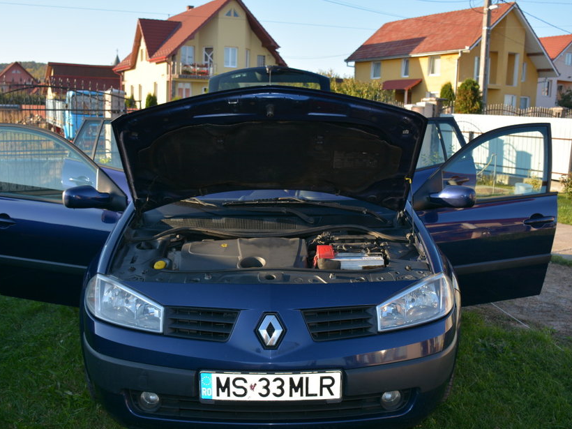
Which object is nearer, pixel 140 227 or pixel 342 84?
pixel 140 227

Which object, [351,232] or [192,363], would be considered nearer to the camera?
[192,363]

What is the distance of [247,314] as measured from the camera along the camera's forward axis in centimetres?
254

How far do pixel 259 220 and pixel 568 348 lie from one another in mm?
2337

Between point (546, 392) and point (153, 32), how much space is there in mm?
44351

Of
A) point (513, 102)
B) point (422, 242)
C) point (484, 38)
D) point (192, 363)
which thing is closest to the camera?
point (192, 363)

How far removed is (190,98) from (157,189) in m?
0.65

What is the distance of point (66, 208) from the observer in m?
3.94

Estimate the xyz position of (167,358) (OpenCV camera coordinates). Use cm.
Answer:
(-49, 60, 249)

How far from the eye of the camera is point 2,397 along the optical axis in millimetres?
3331

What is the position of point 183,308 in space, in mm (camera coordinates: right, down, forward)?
(-443, 408, 2588)

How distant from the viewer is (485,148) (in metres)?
4.88

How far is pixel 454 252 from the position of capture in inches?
156

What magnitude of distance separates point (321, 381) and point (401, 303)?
519mm

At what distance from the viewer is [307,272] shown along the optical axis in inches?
112

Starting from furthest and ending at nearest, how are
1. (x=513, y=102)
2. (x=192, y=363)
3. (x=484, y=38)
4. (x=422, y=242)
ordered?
(x=513, y=102) → (x=484, y=38) → (x=422, y=242) → (x=192, y=363)

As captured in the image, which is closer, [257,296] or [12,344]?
[257,296]

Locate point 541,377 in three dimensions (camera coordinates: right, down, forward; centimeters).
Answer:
(154, 98, 365)

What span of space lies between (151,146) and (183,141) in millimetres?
179

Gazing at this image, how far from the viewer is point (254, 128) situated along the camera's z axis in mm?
3188

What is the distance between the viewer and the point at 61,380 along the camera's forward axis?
3.54 m

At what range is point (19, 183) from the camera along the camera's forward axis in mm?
4240

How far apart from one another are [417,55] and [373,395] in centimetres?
3717
